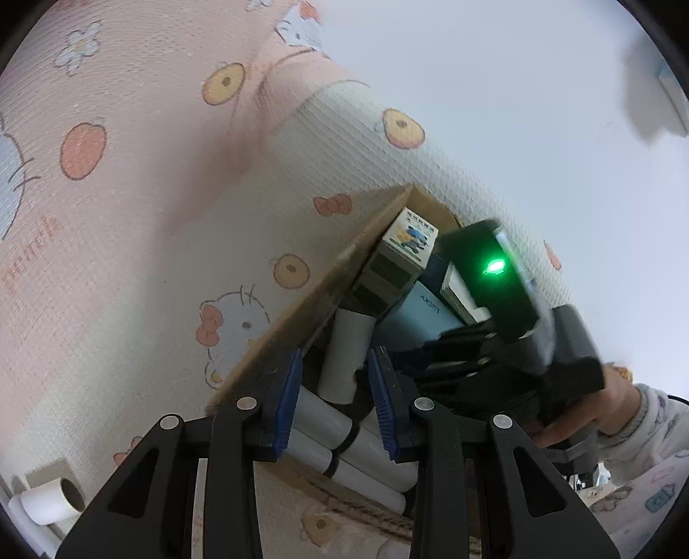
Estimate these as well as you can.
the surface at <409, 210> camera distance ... 0.29 m
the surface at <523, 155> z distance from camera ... 0.31 m
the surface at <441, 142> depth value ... 0.27 m
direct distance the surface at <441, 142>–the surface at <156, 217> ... 0.38 m
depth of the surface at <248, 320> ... 0.31 m
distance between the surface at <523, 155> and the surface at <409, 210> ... 0.25 m
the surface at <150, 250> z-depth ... 0.28 m
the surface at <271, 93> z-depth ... 0.27 m
